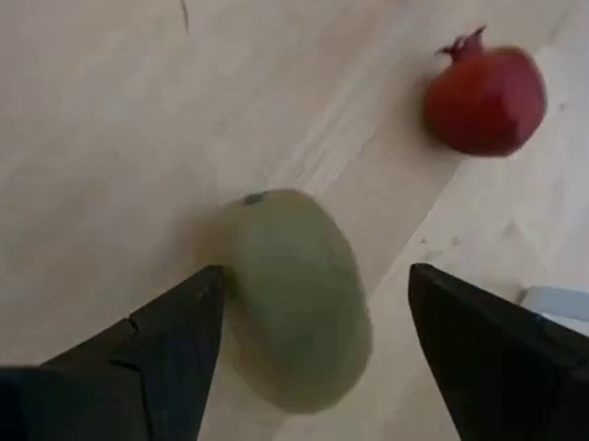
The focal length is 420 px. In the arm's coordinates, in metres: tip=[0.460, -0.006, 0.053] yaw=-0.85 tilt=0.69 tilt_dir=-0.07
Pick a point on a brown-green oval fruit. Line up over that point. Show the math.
Brown-green oval fruit: at (302, 325)
Spot straight below the gripper: (295, 279)
Offset right in the picture ≈ 0.003 m
Offset up in the picture ≈ -0.012 m
Picture right, in the arm's axes = (cos(yaw), sin(yaw)) = (cos(-0.85), sin(-0.85)) = (0.660, -0.751)
Picture up, in the arm's axes = (-sin(yaw), cos(yaw)) = (0.751, 0.660)
Move = offset right × picture right + offset up × picture up = 0.003 × (0.660, -0.751) + (-0.012) × (0.751, 0.660) = (-0.007, -0.010) m
New position = tip + move = (0.460, -0.006) + (-0.007, -0.010) = (0.453, -0.016) m
Distance to move = √((-0.007)² + (-0.010)²) = 0.012 m
Lined up to begin with (within 0.02 m)? 0.012 < 0.02, so yes
